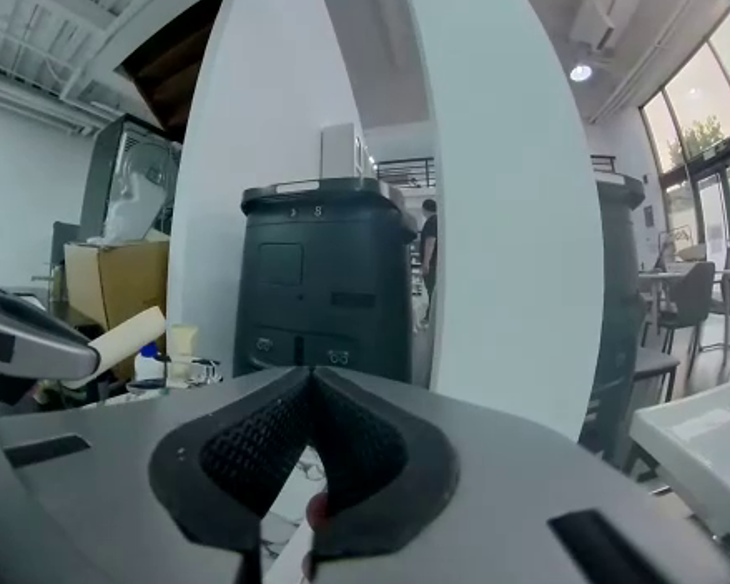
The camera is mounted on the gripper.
The surface at x=461, y=396 is how far from the camera?
(a) 0.19 metres
(b) 0.32 metres
-> b
I'm trying to tell which is farther from the camera, the surface at x=503, y=287 or the surface at x=148, y=112.
(a) the surface at x=503, y=287
(b) the surface at x=148, y=112
-> b
distance from the surface at x=503, y=287 to the surface at x=384, y=57?
(a) 4.78 metres
(b) 3.06 metres
-> a
the surface at x=529, y=195 or the surface at x=418, y=120 nearer to camera
(a) the surface at x=418, y=120
(b) the surface at x=529, y=195
-> b
Determine whether the surface at x=384, y=57 is positioned farther from the camera than the surface at x=183, y=102.
(a) No
(b) Yes
-> b
Report the point-to-point distance between the surface at x=148, y=112 and the surface at x=418, y=120.
(a) 8.33 metres
(b) 5.06 metres
(c) 1.87 metres
(d) 3.08 metres
-> b
What's the as-the-crow-flies distance from the surface at x=183, y=102 to the surface at x=529, y=195?
(a) 2.62 metres
(b) 1.33 metres
-> a
